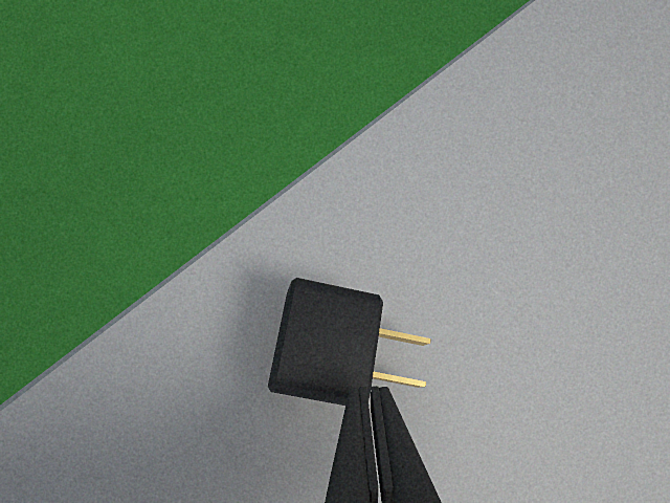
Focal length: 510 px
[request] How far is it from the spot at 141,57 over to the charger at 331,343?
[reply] 105.7 centimeters.
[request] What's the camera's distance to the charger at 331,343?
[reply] 14.0 centimeters.
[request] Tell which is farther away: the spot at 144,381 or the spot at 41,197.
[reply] The spot at 41,197.
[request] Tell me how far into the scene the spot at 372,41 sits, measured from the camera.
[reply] 113.7 centimeters.
